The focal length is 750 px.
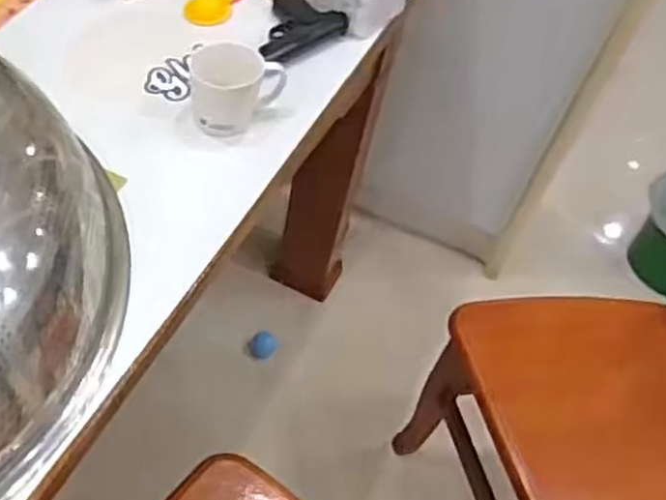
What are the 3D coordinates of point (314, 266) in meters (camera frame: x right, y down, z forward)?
(-0.047, 0.036, 1.603)

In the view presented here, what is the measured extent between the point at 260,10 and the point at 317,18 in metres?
0.08

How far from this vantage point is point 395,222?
1.74m

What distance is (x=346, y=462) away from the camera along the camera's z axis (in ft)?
5.02

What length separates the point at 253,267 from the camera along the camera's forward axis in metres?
1.61

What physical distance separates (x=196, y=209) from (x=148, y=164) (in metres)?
0.08

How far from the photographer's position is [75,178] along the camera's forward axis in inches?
27.69

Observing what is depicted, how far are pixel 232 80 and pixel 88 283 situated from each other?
30.5 cm

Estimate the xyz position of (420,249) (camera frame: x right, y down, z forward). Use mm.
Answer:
(183, 0, 1771)

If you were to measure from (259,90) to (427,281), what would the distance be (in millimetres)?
951

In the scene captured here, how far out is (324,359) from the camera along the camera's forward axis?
1652mm

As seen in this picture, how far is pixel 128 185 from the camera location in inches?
34.12

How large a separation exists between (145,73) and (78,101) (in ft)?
0.35

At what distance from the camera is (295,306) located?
166.0cm

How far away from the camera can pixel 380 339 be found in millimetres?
1700

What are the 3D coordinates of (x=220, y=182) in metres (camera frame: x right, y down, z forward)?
(-0.137, -0.080, 0.895)

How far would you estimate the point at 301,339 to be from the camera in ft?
5.40

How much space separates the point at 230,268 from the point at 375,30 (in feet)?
2.16
